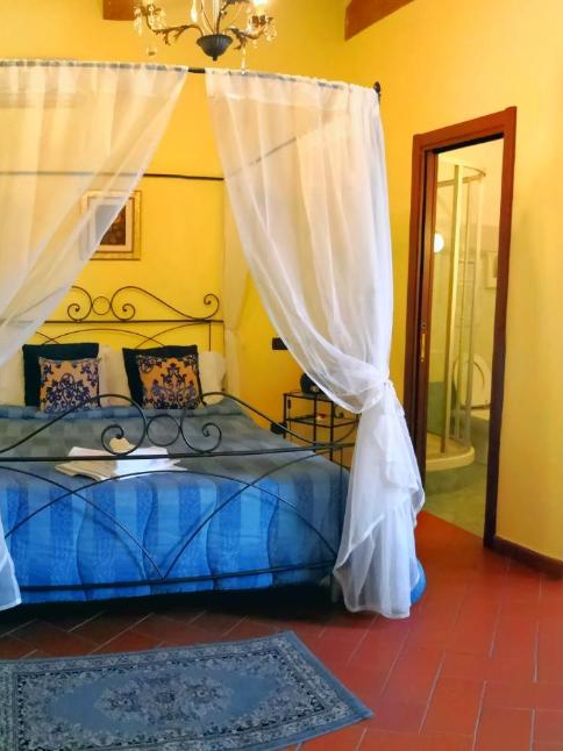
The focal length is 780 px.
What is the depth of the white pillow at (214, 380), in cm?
478.5
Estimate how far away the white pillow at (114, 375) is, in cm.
454.3
